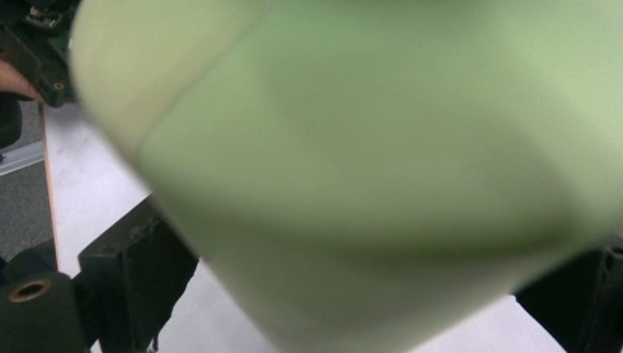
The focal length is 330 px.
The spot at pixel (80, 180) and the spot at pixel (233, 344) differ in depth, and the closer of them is the spot at pixel (233, 344).
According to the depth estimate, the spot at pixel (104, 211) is 0.23 m from the camera.
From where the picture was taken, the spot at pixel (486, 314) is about 0.19 m away.
